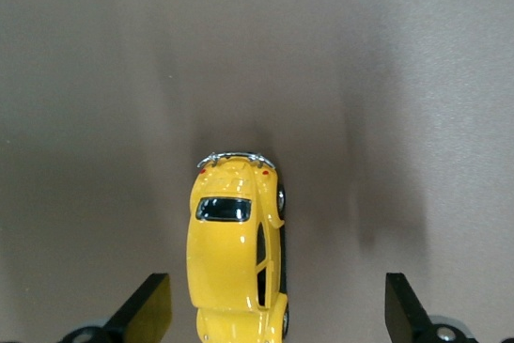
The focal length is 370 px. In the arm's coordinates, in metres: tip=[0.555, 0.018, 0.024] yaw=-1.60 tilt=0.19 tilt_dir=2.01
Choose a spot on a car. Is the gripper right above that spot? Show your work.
Car: pixel (235, 246)
Spot straight below the gripper: (294, 245)
Offset right in the picture ≈ -0.020 m
Offset up in the picture ≈ 0.015 m
Picture right, in the arm's axes = (cos(yaw), sin(yaw)) = (cos(-1.60), sin(-1.60)) = (-0.029, -1.000)
Picture up, in the arm's axes = (-sin(yaw), cos(yaw)) = (1.000, -0.029)
Move = offset right · picture right + offset up · picture up = -0.020 · (-0.029, -1.000) + 0.015 · (1.000, -0.029) = (0.016, 0.020) m
Goal = tip + move = (0.555, 0.018) + (0.016, 0.020) = (0.571, 0.038) m
Length of the move = √(0.016² + 0.020²) = 0.026 m
Lined up (within 0.02 m)? 0.026 ≥ 0.02, so no
